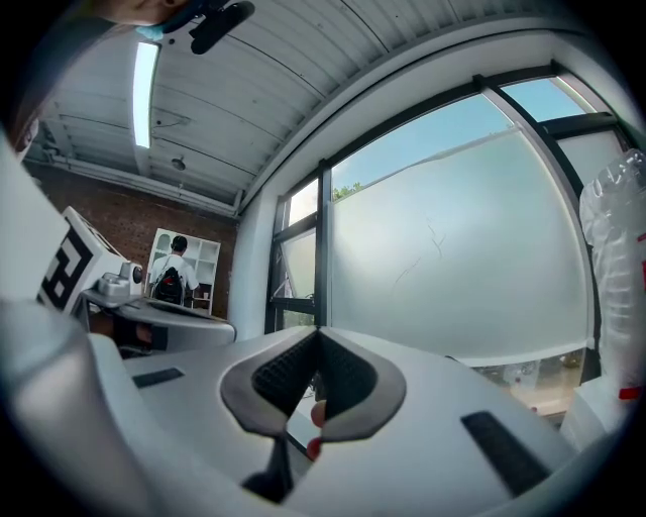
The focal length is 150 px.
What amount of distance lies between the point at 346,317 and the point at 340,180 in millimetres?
1223

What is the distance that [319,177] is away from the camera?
1453mm

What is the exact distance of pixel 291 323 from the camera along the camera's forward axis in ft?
5.15

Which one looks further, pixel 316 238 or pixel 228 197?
pixel 228 197

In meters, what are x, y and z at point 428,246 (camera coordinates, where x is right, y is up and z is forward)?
(0.595, 0.044, 0.753)

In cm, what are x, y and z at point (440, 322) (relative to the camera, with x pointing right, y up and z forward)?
(60.4, -34.6, 62.6)

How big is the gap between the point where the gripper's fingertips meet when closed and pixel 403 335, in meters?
0.89

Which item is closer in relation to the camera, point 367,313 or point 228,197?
point 367,313

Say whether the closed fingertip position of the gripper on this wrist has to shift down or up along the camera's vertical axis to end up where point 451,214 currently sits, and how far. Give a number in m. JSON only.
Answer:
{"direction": "up", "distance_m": 0.275}

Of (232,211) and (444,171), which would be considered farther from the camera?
(232,211)

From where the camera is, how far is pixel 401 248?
86.8 centimetres

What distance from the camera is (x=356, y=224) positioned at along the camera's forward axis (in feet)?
3.77

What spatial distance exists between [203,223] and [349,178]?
246.9 centimetres

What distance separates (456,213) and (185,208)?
3.35 meters

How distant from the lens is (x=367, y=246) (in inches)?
40.98

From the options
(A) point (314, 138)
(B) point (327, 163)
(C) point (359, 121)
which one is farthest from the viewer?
(B) point (327, 163)

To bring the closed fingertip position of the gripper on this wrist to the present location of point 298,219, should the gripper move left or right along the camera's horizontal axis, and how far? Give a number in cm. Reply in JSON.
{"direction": "left", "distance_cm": 27.9}

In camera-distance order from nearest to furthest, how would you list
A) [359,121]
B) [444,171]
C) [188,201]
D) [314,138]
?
[444,171] < [359,121] < [314,138] < [188,201]

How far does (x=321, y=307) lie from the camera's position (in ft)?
3.63

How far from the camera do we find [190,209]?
2060 millimetres

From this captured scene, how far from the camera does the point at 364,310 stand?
0.96m

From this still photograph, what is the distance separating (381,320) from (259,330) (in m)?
1.42

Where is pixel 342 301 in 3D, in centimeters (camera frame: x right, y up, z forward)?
(15.3, -34.8, 110.5)

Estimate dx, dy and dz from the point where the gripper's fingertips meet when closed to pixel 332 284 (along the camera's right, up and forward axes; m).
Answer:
(0.091, -0.184, 1.103)

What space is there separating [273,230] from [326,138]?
1.29 m

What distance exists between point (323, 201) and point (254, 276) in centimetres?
116.8

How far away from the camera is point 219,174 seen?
189.2 centimetres
